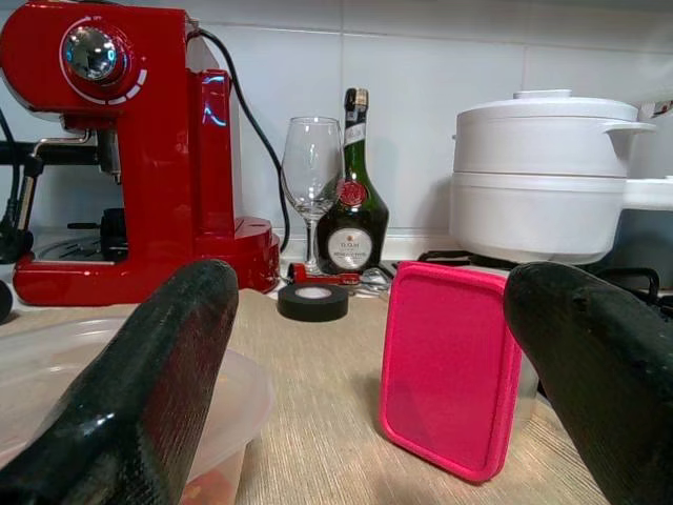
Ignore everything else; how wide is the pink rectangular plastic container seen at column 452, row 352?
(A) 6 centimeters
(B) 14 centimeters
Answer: A
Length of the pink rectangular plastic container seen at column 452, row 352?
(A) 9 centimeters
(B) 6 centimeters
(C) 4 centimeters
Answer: A
